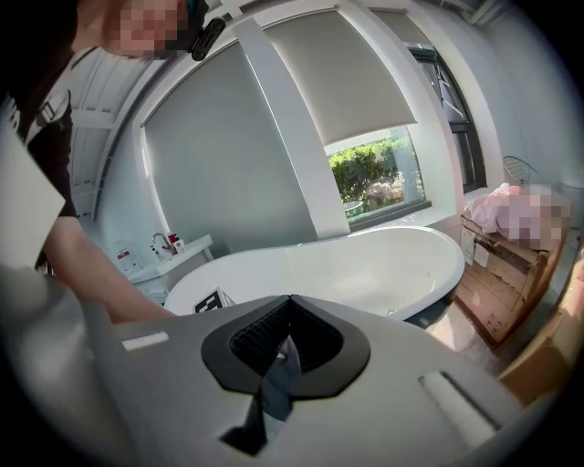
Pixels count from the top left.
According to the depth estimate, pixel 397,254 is 65 cm from the camera.
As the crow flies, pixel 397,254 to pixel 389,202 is 59 cm.
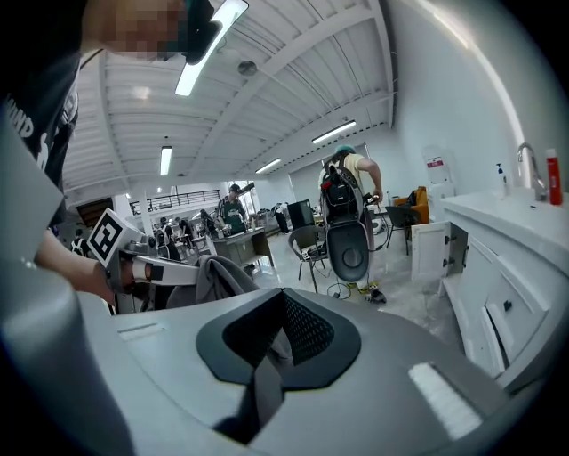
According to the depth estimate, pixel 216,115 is 183 cm from the camera.
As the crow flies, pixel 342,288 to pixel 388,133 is 470 cm.
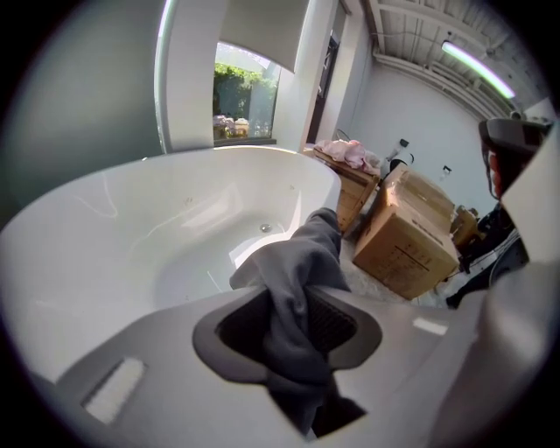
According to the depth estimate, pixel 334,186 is 42 cm from the camera.
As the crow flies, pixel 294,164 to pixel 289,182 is 11 cm.
